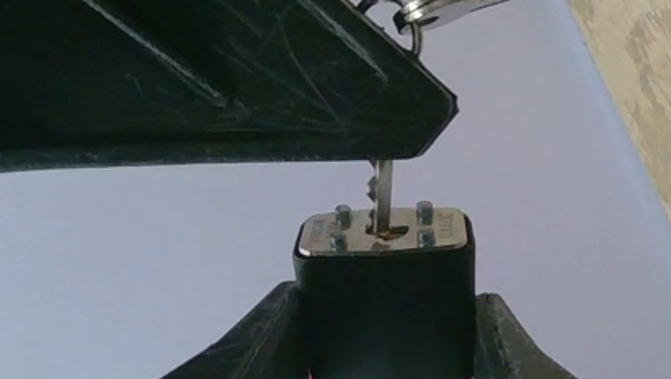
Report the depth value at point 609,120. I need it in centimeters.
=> 76.7 centimeters
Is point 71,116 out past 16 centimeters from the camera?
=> Nope
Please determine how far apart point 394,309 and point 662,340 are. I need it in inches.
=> 28.7 inches
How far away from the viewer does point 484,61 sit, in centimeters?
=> 77.5 centimeters
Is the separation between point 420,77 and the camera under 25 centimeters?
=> Yep
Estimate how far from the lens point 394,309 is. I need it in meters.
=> 0.128 meters
